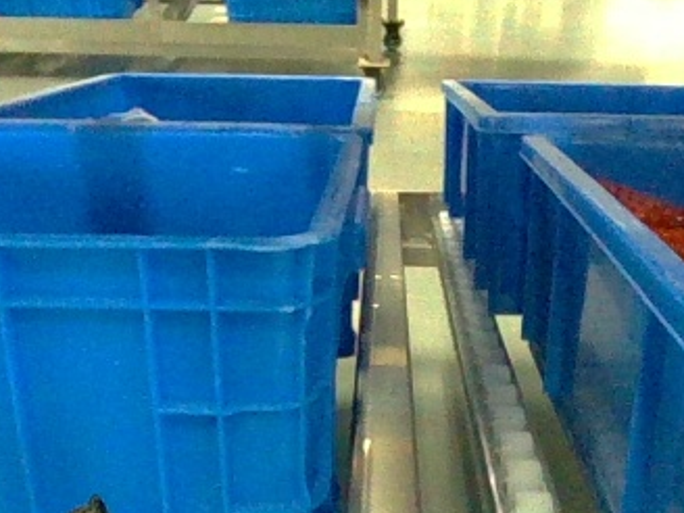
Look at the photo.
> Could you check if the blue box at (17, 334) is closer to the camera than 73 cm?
Yes
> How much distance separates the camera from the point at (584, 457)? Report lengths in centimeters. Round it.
50 cm
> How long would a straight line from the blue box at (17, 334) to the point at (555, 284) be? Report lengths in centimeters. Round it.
35 cm
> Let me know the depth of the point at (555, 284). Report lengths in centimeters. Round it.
56 cm
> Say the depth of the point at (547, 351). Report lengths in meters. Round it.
0.58 m
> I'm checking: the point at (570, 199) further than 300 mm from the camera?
Yes
